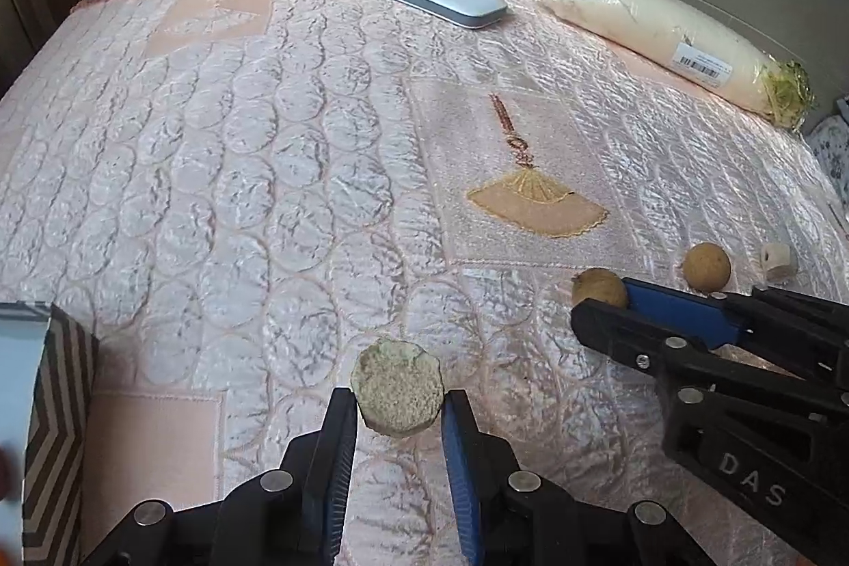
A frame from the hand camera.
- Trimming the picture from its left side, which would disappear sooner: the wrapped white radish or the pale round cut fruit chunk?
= the pale round cut fruit chunk
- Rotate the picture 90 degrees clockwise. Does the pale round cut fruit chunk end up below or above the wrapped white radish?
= above
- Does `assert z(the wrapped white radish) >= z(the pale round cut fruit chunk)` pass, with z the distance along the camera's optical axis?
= yes
